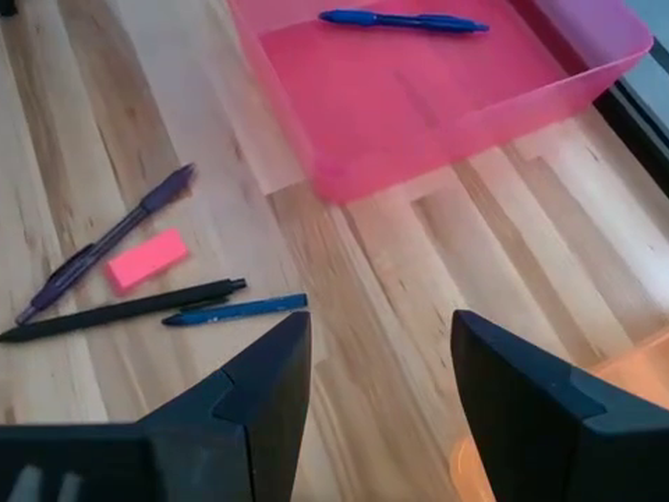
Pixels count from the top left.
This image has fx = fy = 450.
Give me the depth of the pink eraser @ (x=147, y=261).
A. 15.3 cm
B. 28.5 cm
B

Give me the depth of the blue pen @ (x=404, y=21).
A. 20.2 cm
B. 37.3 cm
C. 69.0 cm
B

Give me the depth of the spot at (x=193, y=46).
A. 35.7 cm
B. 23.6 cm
A

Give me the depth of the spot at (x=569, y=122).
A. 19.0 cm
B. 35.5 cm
B

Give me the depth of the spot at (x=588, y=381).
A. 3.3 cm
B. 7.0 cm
B

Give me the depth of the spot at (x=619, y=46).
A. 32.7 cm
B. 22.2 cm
A

